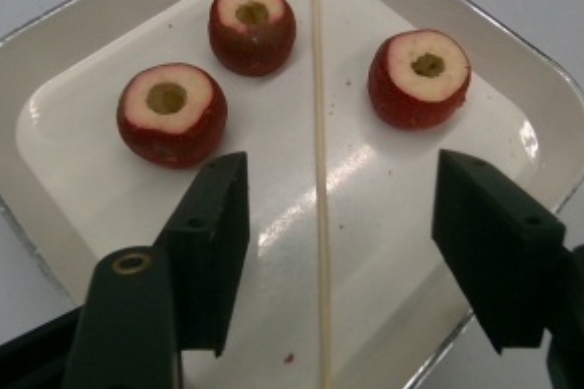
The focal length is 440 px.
In this image, the depth of the fruit at x=172, y=105 is roughly 131 mm.
The span of the fruit at x=172, y=105 from edge to edge is 30 mm.
